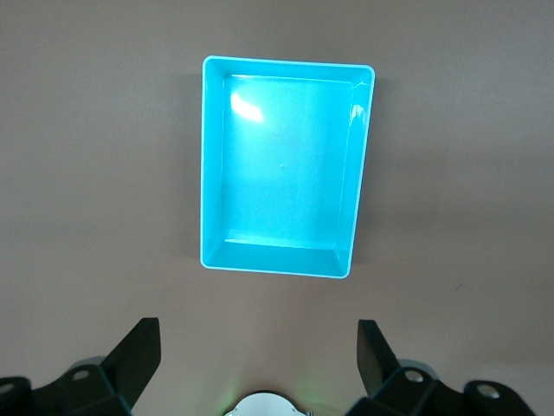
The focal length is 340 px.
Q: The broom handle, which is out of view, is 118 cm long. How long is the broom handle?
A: The broom handle is 118 cm long.
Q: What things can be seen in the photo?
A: A blue tray, two black gripper fingers, a rounded white object at the bottom edge, and a grey-brown surface.
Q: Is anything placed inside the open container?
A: No, it's empty.
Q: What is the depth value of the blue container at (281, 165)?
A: Roughly 0.602 meters
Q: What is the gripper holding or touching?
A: Nothing.
